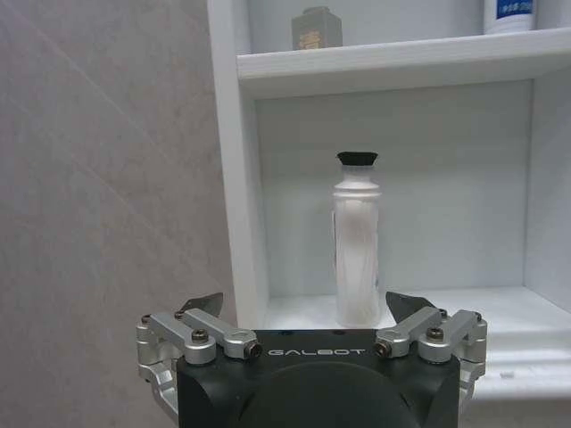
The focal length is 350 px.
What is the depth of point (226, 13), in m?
0.249
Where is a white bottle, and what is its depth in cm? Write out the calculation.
Position in the image: (356, 245)
Edge pixels: (335, 239), (377, 239)
Apparent span = 377 - 335 = 42 px
Physical span ≈ 3.5 cm
Depth = focal length · physical span / apparent span = 350 · 3.5 / 42 = 29.2 cm
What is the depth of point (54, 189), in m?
0.380
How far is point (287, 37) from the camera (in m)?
0.333
